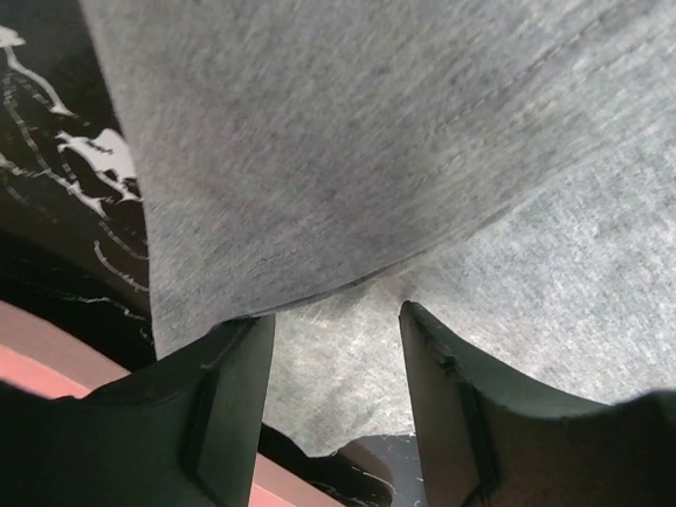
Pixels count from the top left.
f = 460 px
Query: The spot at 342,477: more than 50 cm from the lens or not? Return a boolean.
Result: False
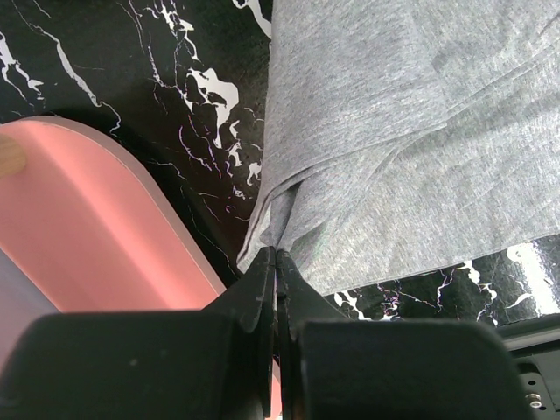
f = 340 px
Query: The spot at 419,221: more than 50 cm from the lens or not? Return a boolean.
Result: False
